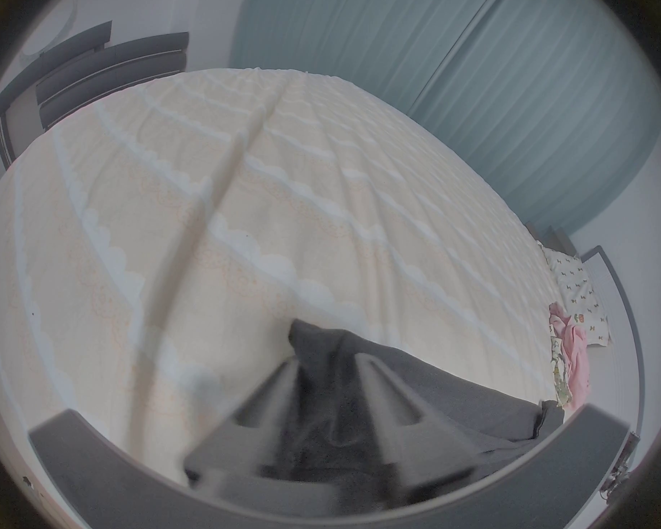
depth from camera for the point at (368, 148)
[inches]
Depth: 10.6 in.
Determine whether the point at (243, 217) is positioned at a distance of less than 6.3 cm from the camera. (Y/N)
N.
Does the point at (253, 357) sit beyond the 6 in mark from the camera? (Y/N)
N.
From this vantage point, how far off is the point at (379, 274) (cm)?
The depth is 14.5 cm.
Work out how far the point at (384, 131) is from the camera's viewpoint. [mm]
It's 378 mm away.
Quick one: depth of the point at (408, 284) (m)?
The camera is 0.155 m from the point at (408, 284).
